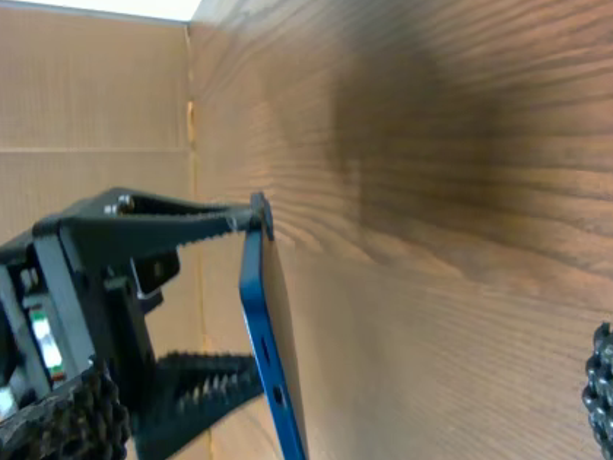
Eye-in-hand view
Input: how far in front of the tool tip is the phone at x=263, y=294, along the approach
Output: 5.0 cm forward.
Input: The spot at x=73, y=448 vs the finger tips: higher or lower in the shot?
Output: Lower.
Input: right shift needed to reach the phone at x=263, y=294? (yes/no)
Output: No.
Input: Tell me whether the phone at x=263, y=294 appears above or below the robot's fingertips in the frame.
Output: Above.
